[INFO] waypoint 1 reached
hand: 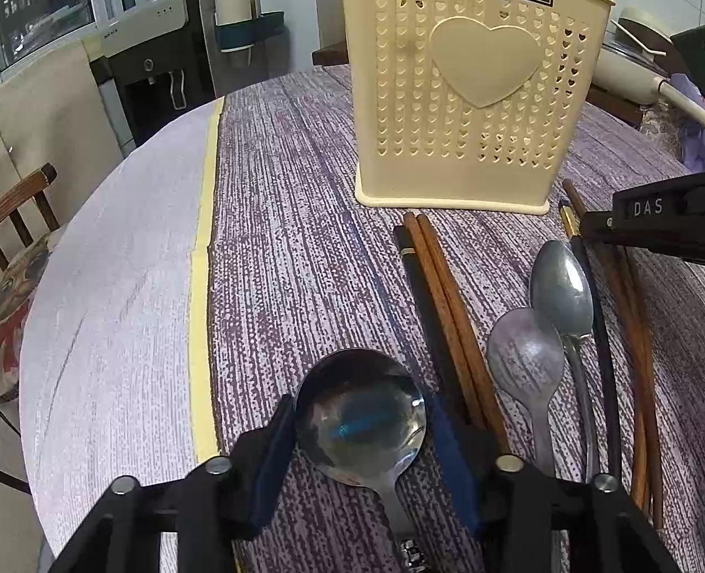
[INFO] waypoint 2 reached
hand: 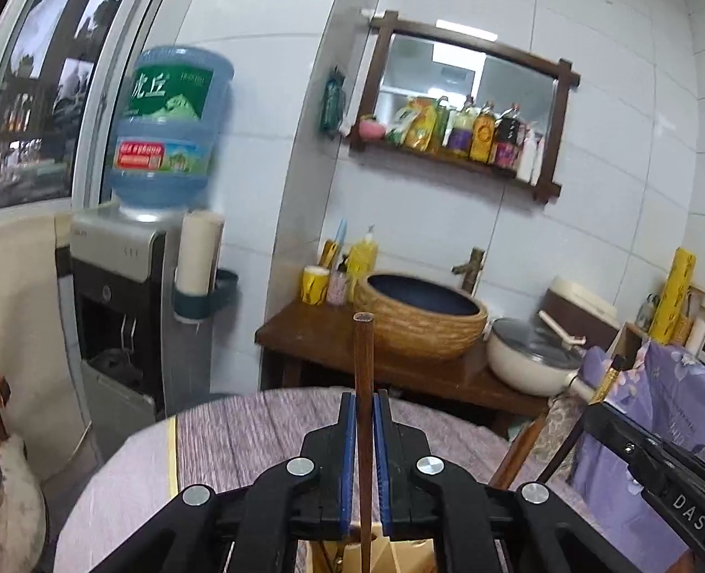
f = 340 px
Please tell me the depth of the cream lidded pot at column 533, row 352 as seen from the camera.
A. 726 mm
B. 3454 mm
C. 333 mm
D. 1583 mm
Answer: A
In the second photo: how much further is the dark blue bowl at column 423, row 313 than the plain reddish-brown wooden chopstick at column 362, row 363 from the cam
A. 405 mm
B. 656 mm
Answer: B
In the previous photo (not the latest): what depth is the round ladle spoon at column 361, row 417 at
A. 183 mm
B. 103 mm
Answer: B
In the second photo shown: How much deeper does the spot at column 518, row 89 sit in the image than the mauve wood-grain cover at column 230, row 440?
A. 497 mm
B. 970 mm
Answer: A
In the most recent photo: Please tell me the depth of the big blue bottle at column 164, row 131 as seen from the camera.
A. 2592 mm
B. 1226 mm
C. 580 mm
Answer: C
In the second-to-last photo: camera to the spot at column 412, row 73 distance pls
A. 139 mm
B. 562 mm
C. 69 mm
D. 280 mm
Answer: A
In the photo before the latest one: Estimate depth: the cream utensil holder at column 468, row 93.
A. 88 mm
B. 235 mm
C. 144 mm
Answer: C
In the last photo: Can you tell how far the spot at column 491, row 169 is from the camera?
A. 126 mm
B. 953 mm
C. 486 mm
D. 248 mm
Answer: B
